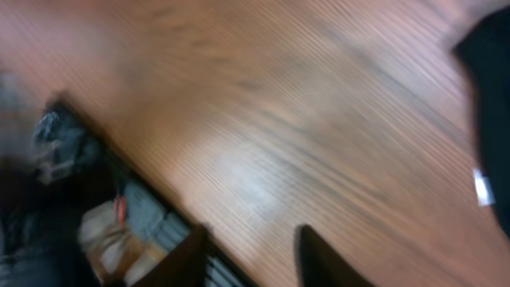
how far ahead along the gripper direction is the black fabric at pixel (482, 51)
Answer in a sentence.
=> The approach depth from the fingertips to the black fabric at pixel (482, 51) is about 153 mm.
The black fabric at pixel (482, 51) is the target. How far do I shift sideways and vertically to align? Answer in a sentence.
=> Getting the TCP in line with the black fabric at pixel (482, 51) takes 188 mm right and 52 mm up.
